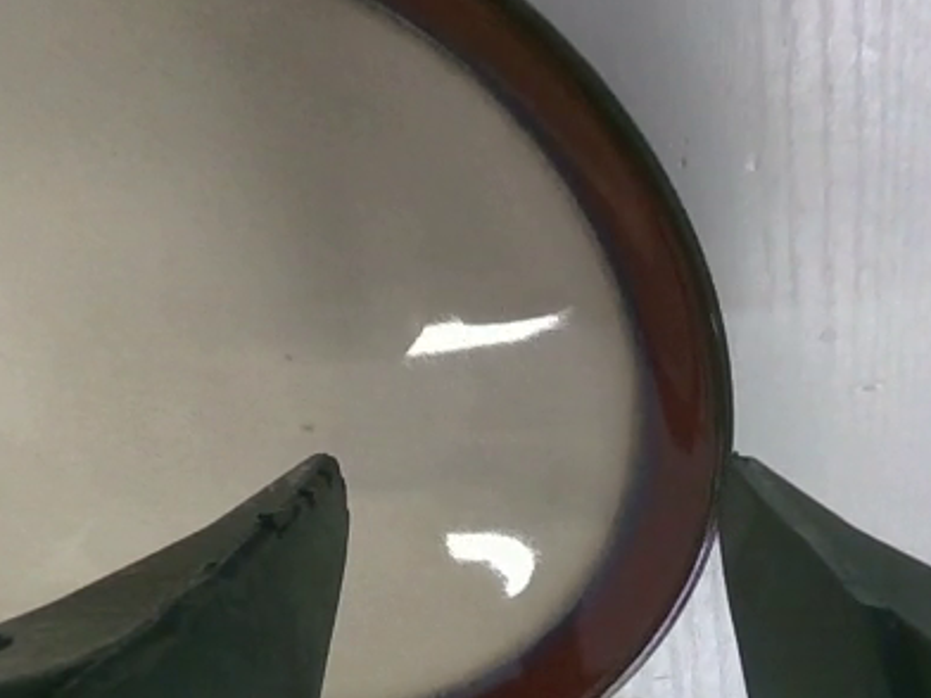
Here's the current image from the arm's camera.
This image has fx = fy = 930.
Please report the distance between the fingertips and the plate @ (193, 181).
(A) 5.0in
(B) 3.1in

(B)

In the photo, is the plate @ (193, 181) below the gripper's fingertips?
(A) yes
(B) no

(B)

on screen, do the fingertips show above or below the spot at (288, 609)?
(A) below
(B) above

(B)

